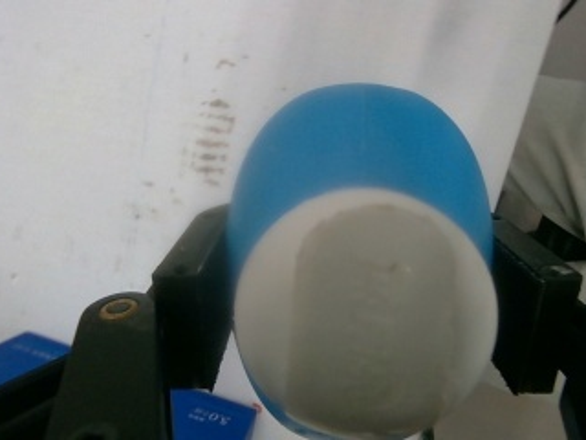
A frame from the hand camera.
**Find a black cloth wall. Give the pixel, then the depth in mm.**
No black cloth wall in view, so I can't say.

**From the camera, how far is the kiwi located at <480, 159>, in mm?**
I can't see the kiwi here.

**What depth would a depth sensor at the camera report for the bottle located at <358, 173>, in mm?**
About 68 millimetres from the camera.

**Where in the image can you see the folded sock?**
No folded sock in view, so I can't say.

**Distance of pixel <134, 263> relative to pixel <548, 266>, in mm?**
Around 351 millimetres, point to point.

